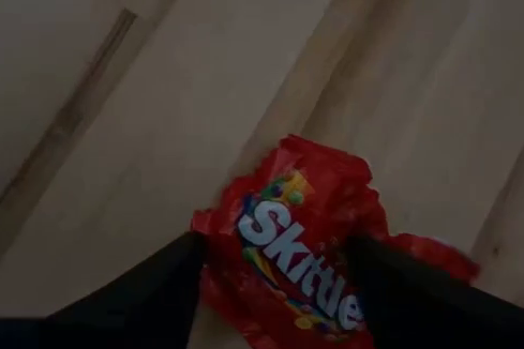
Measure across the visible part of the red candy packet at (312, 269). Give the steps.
Physical size ≈ 5.6 cm
Endpoints: (247, 339), (379, 200)
Size in pixels = √((379 − 247)² + (339 − 200)²) = 192 px
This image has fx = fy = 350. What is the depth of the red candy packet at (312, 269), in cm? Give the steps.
Distance = focal length × physical size ÷ size in pixels = 350 × 5.6 ÷ 192 = 10.2 cm
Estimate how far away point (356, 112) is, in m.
0.12
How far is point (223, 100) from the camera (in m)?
0.11
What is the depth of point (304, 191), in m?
0.10
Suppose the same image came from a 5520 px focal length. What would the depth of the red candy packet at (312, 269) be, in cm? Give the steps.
Distance = focal length × physical size ÷ size in pixels = 5520 × 5.6 ÷ 192 = 161.0 cm
